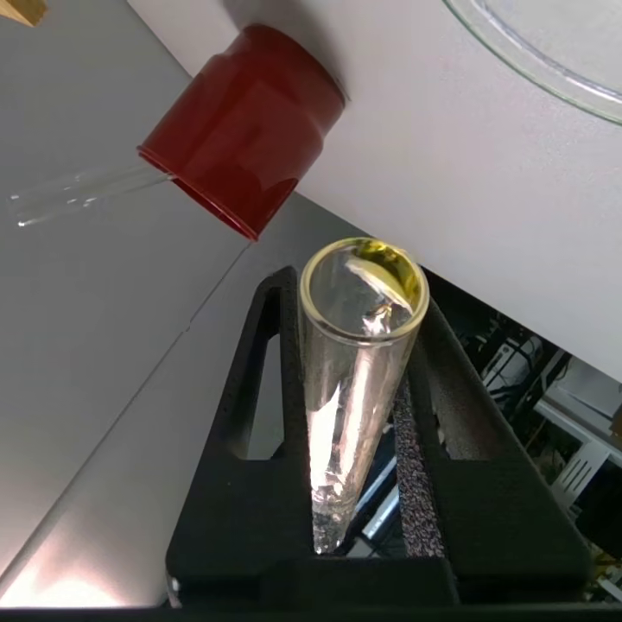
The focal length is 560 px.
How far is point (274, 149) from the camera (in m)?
0.28
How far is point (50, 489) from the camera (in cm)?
63.0
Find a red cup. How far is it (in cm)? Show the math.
Position in the image: (237, 136)
Edge pixels: (194, 79), (307, 170)
Span in pixels = sqrt((307 - 194)^2 + (170 - 79)^2) = 145 px
Physical span: about 7.5 cm
Depth = focal length * physical span / span in pixels = 560 * 7.5 / 145 = 29.0 cm
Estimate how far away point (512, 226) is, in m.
0.30
